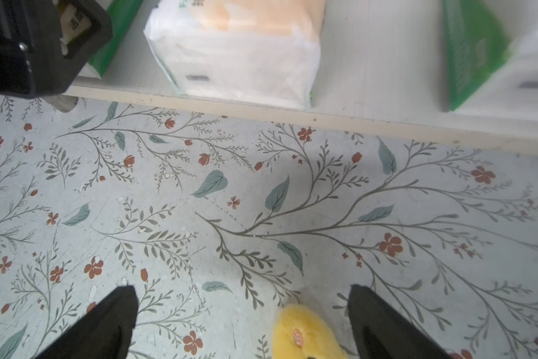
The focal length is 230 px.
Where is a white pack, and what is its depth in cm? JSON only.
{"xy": [234, 24], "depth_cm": 10.3}
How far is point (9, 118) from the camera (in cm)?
27.8
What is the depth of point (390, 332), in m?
0.079
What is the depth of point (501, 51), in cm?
9.7
